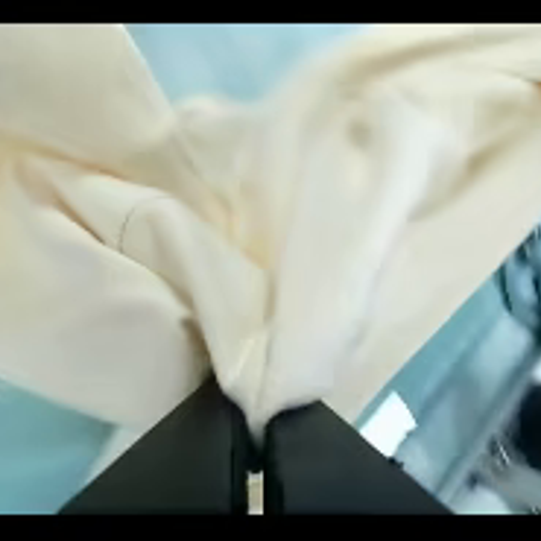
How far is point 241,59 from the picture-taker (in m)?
0.563

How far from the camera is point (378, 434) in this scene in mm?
608

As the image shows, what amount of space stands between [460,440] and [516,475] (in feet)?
0.214

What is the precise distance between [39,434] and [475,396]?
1.460 ft

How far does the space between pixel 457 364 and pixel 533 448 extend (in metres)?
0.113

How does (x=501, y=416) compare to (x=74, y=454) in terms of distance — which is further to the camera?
(x=501, y=416)

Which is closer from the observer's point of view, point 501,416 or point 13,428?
point 13,428

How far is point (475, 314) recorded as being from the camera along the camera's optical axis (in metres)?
0.731

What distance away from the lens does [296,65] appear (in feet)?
1.984

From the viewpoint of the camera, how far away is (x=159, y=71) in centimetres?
51.0

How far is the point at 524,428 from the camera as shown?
71.1 centimetres

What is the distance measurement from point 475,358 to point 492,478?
11.9 centimetres

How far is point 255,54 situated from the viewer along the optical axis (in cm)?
57.5

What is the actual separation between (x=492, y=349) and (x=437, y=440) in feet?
0.449

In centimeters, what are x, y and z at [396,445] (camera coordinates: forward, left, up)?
(62.0, -11.1, -15.5)

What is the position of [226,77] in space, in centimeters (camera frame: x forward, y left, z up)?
(55.1, 3.4, 15.1)

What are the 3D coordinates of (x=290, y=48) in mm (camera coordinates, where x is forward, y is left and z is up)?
(603, -17, 190)

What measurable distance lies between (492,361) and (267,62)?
386 millimetres

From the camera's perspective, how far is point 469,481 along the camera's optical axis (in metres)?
0.654

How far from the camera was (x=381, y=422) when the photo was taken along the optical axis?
24.20 inches
